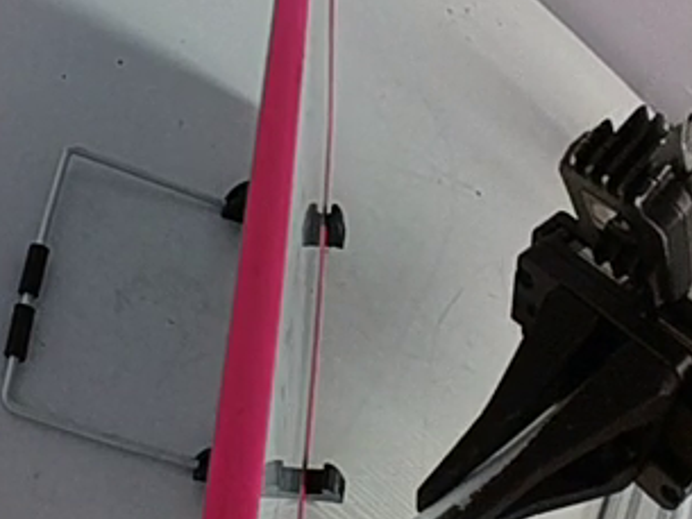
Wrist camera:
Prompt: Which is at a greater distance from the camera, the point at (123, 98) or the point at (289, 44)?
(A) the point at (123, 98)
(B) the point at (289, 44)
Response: A

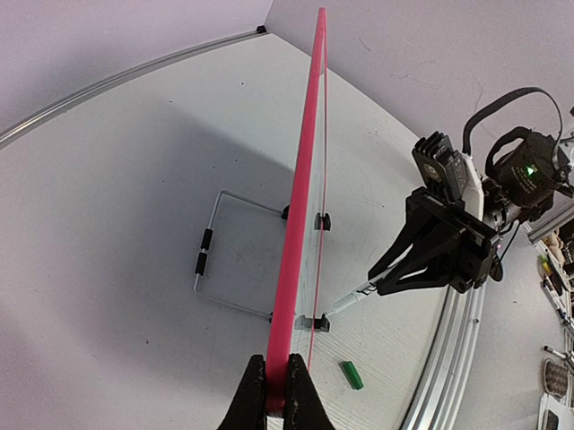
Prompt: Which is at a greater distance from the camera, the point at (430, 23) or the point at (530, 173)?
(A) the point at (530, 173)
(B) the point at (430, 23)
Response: B

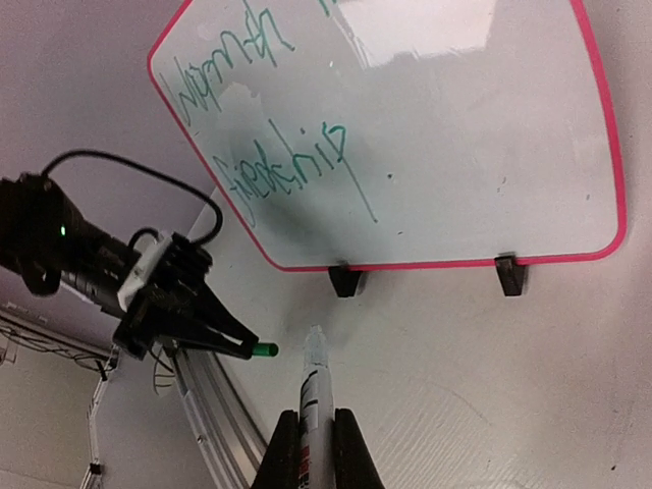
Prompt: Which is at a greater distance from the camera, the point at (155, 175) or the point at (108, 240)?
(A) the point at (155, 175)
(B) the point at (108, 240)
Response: A

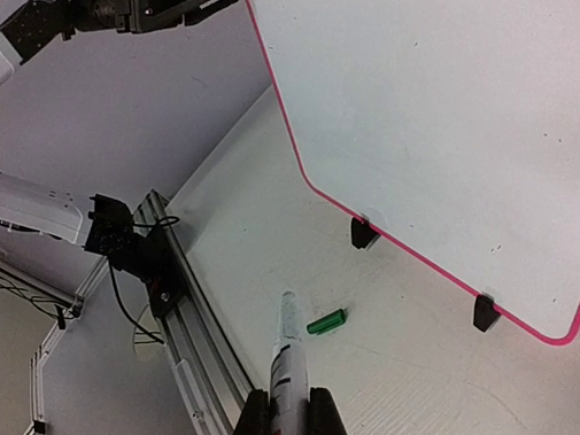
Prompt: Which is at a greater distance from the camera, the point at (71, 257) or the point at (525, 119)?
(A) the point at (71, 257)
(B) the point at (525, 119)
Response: A

